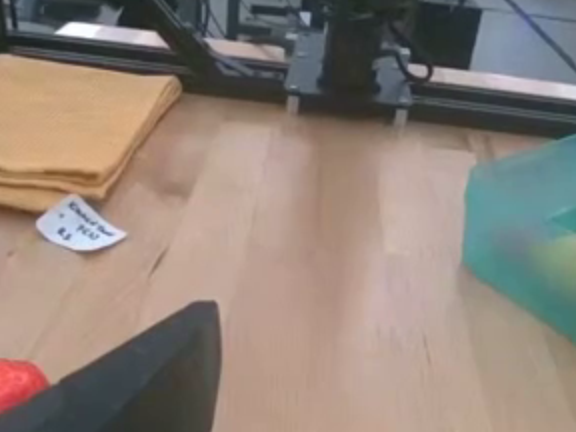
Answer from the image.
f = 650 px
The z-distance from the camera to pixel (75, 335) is 350 mm.
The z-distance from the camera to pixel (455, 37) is 2507 mm.
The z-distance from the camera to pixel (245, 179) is 517 mm.
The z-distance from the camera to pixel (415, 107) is 650 mm.
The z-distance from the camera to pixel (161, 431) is 86 mm.
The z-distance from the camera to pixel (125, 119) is 538 mm.
